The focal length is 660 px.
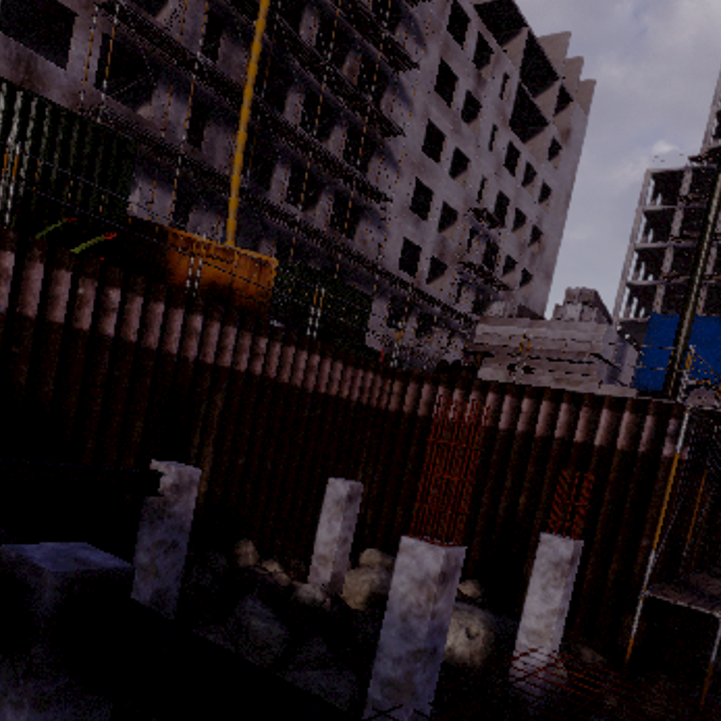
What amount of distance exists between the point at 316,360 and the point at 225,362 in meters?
3.09

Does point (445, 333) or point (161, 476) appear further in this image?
point (445, 333)

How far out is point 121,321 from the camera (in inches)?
494

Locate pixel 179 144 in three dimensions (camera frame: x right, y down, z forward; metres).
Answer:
(-8.43, -9.61, 32.31)

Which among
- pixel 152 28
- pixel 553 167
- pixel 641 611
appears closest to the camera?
pixel 641 611

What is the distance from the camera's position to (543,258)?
6850 centimetres

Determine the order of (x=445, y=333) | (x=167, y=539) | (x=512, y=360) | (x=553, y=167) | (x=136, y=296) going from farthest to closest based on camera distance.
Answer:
(x=553, y=167), (x=445, y=333), (x=512, y=360), (x=136, y=296), (x=167, y=539)

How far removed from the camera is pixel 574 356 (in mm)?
20287

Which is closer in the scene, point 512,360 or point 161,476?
point 161,476

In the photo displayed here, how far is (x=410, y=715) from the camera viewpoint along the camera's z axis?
7454 millimetres

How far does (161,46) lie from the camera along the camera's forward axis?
101 feet

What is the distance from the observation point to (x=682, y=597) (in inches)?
550

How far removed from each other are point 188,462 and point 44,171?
606 cm

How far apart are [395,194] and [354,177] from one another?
6.42m

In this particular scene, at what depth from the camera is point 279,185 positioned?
125 ft

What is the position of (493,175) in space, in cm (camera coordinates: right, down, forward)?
(1045, -1426, 5802)

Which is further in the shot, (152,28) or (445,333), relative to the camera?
(445,333)

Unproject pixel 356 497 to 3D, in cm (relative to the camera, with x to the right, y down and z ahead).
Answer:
(-12, 317, 1485)

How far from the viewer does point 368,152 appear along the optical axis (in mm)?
45523

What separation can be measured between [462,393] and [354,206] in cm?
2873

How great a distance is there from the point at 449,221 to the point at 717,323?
3236 centimetres

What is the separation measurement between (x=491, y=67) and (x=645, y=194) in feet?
102

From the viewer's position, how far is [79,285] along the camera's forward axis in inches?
465
